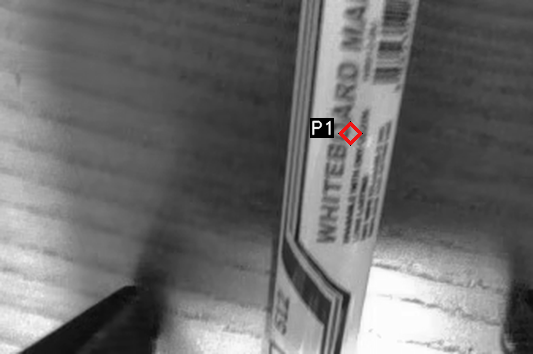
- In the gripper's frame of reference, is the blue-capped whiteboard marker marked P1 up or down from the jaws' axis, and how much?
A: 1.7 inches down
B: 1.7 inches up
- B: 1.7 inches up
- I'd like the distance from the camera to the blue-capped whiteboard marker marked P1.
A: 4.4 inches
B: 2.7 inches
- B: 2.7 inches
